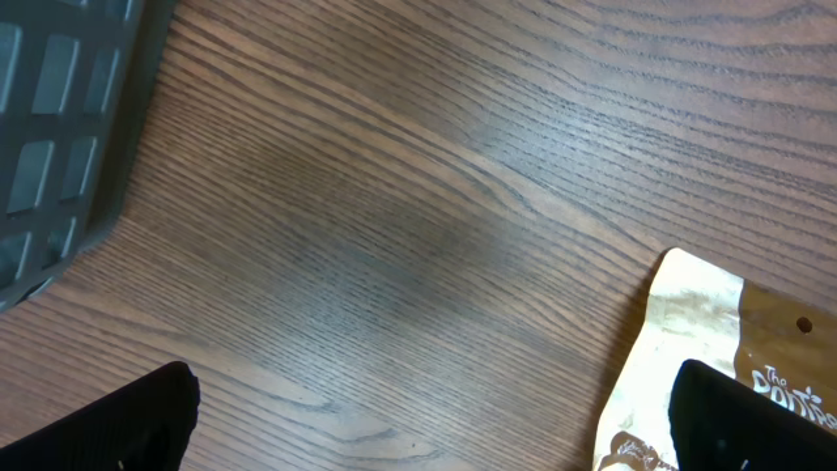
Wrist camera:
Q1. Check the distance from my fingertips to the beige snack pouch. Tell me briefly.
A1. About 206 mm from the beige snack pouch.

